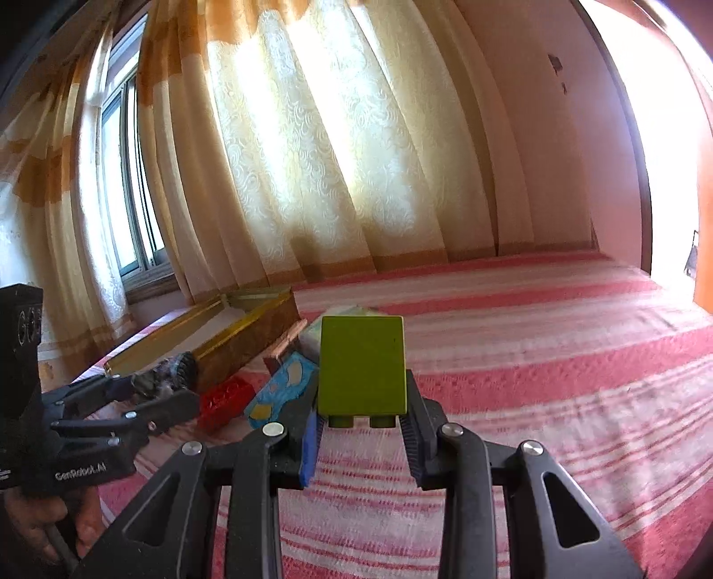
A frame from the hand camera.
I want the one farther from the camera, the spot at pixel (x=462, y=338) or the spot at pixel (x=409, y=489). spot at pixel (x=462, y=338)
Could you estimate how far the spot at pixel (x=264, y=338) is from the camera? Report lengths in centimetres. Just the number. 34.1
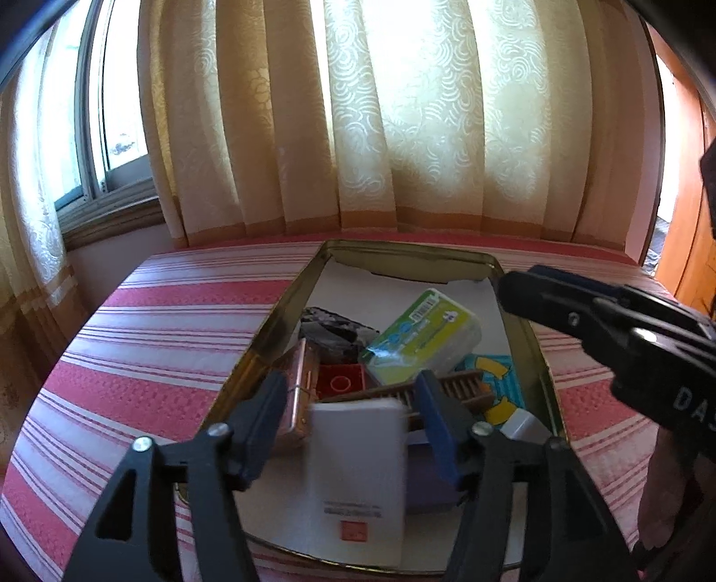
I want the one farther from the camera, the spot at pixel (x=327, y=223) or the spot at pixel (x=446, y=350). spot at pixel (x=327, y=223)
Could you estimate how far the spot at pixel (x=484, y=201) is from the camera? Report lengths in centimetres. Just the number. 42.6
